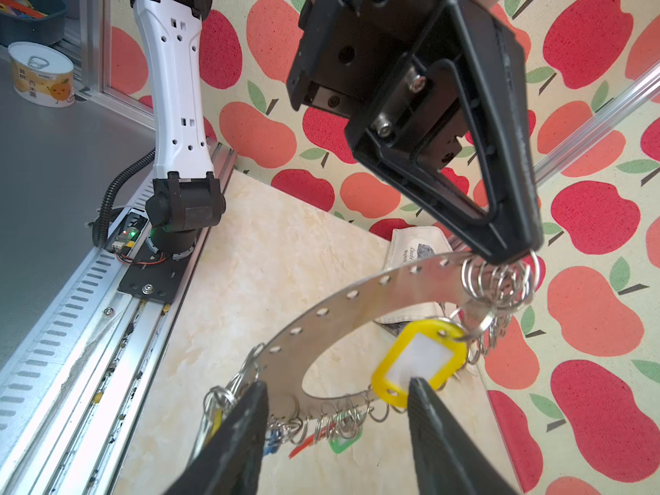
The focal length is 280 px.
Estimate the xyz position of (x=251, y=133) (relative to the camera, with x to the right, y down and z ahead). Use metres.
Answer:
(-0.188, -0.261, 0.673)

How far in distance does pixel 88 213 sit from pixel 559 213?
986 mm

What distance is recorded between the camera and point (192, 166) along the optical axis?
368mm

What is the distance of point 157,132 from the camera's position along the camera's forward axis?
35.0cm

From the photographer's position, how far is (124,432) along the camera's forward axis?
0.32 meters

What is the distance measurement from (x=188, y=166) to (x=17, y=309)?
24.2 cm

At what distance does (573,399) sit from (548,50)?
67.8 cm

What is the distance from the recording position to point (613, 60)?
0.56 meters

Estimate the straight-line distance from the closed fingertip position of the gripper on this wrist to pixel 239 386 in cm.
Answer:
3.8

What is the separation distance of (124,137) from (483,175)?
0.67m

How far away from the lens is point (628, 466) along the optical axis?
1.580 feet

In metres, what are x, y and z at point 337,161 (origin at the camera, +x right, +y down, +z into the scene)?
(0.022, -0.214, 0.726)

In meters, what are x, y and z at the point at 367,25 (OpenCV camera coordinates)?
(0.013, -0.074, 0.095)

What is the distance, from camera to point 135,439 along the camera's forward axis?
1.057 ft

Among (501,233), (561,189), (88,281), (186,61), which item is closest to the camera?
(501,233)

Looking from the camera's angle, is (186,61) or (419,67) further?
(186,61)

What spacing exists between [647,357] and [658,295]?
0.11 metres

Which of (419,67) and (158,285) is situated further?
(158,285)

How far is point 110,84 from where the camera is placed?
58.3 cm

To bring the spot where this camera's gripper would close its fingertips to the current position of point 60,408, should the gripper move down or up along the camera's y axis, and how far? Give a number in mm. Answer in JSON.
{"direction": "down", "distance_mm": 111}

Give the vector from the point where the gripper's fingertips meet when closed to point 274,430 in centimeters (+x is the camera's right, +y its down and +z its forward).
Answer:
(-2.9, 3.7, 4.3)

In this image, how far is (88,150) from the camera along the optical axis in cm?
49.0

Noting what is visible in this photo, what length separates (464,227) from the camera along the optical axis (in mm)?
98

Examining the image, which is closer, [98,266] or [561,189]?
[98,266]

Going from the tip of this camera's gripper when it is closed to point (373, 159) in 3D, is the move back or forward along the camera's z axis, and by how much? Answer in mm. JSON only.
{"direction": "forward", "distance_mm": 28}

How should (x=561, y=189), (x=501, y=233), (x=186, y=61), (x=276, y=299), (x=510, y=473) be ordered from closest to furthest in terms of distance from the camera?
1. (x=501, y=233)
2. (x=186, y=61)
3. (x=276, y=299)
4. (x=510, y=473)
5. (x=561, y=189)

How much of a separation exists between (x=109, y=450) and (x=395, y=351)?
1.195ft
